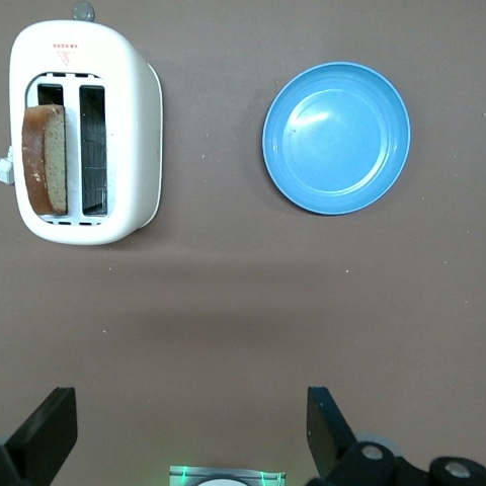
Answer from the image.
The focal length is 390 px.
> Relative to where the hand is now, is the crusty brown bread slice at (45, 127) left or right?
Left
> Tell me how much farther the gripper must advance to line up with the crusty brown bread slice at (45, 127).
Around 19.6 cm
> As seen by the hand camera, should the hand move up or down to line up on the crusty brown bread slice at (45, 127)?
Up
